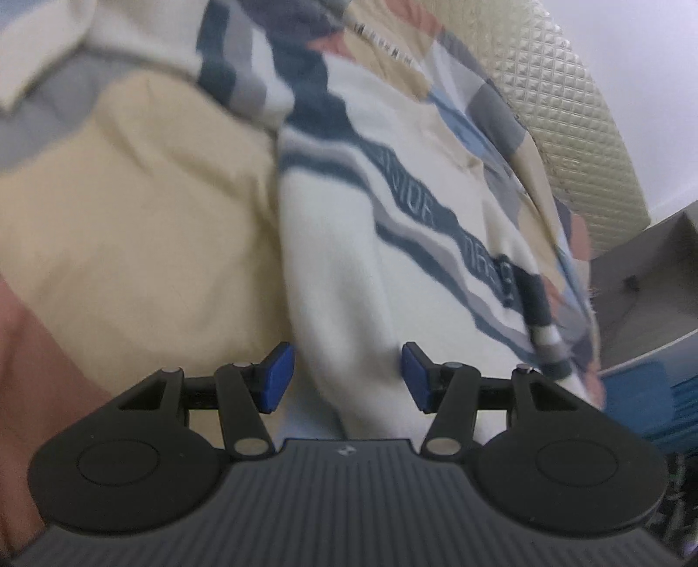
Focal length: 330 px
Q1. Tell me which of pixel (218, 21) and pixel (484, 285) is more distant from the lens.
A1. pixel (484, 285)

Q2. how far away is pixel (203, 383) from the camera in this shot
A2. ~91mm

Q3. Is pixel (397, 189) or pixel (235, 223) the nearer one?
A3. pixel (235, 223)

Q4. From the camera's point of view, is pixel (265, 295) more than 430mm away?
A4. no

Q5. Please report the distance between the lens and pixel (183, 439).
A5. ~57mm

Q6. Tell me the distance between pixel (235, 223) and pixel (265, 295).
A6. ~54mm

